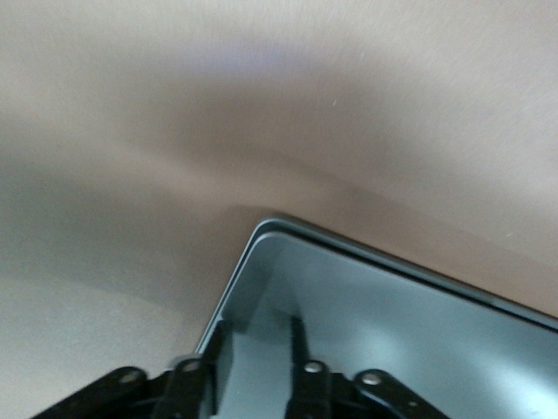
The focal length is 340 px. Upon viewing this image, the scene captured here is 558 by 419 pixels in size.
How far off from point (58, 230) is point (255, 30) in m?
0.116

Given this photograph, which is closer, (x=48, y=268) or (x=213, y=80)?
(x=213, y=80)

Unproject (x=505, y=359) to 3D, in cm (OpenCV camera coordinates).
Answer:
(12.9, 8.4, 19.3)

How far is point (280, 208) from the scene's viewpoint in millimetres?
144

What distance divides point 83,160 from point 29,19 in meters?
0.047

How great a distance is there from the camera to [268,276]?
0.512ft

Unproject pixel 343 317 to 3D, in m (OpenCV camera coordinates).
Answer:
(0.031, 0.052, 0.171)

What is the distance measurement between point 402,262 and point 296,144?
0.077 m

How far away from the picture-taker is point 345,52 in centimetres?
11.5

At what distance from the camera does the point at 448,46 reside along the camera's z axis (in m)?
0.115

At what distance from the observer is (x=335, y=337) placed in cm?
17.8

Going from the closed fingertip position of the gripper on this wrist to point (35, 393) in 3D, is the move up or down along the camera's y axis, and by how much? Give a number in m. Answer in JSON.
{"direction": "down", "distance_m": 0.044}

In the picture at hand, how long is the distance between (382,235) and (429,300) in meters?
0.046

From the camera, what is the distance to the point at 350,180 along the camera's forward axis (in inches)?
5.45

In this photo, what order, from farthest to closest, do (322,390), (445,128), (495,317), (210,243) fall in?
(495,317), (210,243), (445,128), (322,390)

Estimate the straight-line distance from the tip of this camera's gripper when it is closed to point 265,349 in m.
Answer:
0.019

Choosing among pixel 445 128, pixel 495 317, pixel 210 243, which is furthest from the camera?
pixel 495 317

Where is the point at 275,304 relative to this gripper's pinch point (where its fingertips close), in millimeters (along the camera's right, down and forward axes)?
(7, -18, 1)

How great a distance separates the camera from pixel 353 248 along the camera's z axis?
0.153 m

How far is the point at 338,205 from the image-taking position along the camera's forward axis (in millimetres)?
144

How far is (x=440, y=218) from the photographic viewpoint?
14.9 centimetres

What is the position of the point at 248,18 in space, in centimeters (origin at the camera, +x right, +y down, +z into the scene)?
(-1.1, -6.3, 10.9)

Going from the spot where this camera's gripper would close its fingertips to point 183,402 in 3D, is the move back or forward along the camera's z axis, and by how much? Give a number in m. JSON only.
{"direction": "back", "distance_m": 0.073}

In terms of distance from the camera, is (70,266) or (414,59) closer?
(414,59)

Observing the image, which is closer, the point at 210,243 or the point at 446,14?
the point at 446,14

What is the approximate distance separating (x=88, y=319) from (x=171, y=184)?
0.092 meters

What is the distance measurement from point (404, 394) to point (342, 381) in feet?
0.076
